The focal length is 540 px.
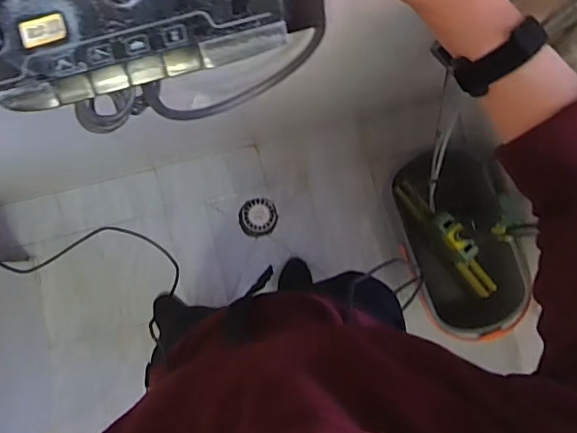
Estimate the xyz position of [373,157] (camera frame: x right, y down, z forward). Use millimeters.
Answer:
(228, -158, 1447)

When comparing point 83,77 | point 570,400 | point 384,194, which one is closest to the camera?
point 570,400

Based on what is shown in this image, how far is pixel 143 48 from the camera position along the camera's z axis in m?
0.349

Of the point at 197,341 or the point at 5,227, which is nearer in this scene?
the point at 197,341

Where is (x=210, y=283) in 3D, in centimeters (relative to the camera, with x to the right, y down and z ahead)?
(-21.6, 18.4, 146.5)

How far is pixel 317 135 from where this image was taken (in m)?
1.446

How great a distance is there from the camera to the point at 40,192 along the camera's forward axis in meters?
1.430

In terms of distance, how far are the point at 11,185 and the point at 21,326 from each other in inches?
14.54

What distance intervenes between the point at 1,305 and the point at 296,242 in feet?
2.489

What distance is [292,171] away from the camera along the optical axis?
57.41 inches

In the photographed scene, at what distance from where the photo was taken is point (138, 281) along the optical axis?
4.797 ft

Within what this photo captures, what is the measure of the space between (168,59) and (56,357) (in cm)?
127.4

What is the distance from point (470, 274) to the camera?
1.403m

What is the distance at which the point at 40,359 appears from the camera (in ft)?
4.509

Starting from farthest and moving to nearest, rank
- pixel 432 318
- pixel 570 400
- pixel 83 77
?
1. pixel 432 318
2. pixel 83 77
3. pixel 570 400

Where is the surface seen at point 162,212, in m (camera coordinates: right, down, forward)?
(-0.346, -0.011, 1.452)

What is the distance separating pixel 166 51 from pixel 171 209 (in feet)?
3.717

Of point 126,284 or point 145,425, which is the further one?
point 126,284

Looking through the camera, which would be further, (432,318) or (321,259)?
(321,259)

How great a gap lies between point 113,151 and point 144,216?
191 millimetres

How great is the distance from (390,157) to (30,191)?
3.187 feet

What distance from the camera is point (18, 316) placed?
1.309 m

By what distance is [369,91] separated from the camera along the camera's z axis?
1.394 meters
